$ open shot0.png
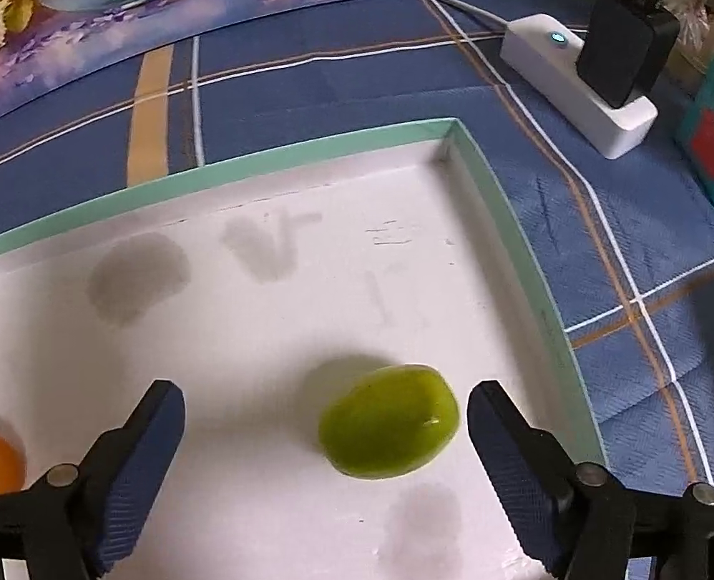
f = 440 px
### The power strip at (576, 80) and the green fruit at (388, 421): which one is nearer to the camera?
the green fruit

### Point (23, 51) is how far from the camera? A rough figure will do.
0.24 m

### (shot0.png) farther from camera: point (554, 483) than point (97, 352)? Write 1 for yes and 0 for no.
0

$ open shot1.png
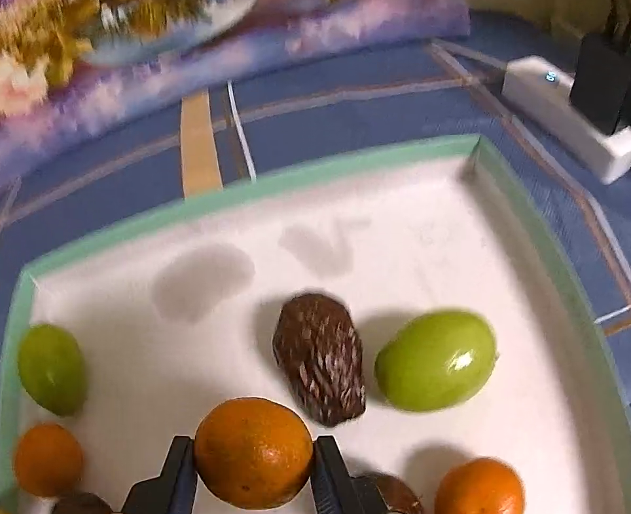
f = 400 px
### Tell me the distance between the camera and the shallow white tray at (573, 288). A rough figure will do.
0.16 m

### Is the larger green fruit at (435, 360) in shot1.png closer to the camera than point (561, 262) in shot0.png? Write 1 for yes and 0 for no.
1

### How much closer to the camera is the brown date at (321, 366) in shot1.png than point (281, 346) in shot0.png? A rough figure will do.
0.04 m

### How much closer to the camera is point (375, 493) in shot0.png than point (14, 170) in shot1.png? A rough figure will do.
0.16 m

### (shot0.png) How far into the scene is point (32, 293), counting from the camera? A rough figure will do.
0.20 m

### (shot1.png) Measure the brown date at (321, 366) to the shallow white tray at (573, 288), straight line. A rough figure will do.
0.12 m

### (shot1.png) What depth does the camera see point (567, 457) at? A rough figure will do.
0.14 m

